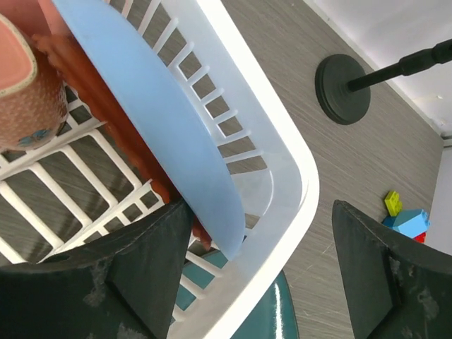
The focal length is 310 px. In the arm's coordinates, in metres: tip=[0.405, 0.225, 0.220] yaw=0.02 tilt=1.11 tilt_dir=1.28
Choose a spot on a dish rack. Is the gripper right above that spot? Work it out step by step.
Dish rack: at (257, 139)
Going straight down, the gripper lands at: (160, 209)
Gap right in the image ≈ 0.045 m
Gap up in the image ≈ 0.057 m
Image right, in the arm's axes = (cos(yaw), sin(yaw)) = (cos(0.02), sin(0.02)) = (1.000, 0.020)
Image up, in the arm's axes = (-sin(yaw), cos(yaw)) = (-0.020, 1.000)
Move = gap right × image right + gap up × image up = 0.045 × (1.000, 0.020) + 0.057 × (-0.020, 1.000) = (0.044, 0.058) m
Target = tip + move = (0.405, 0.225) + (0.044, 0.058) = (0.449, 0.283) m
Distance to move = √(0.044² + 0.058²) = 0.073 m
Lined up (within 0.02 m)? 0.073 ≥ 0.02, so no
